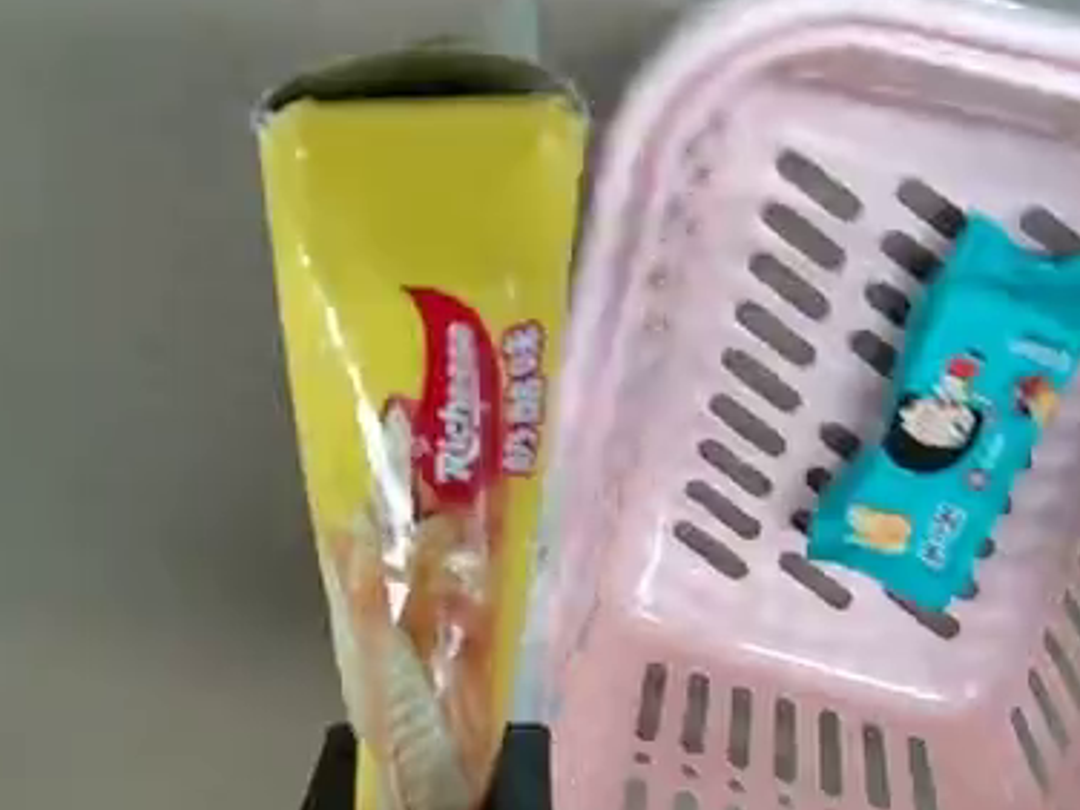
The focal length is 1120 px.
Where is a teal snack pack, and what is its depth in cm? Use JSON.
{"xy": [1003, 326], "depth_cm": 35.0}
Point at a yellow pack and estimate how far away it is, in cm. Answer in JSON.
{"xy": [417, 168], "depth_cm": 11.5}
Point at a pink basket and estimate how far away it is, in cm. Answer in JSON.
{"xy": [1072, 785], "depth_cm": 35.2}
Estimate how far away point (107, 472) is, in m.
0.48
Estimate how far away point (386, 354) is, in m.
0.11
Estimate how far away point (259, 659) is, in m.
0.50
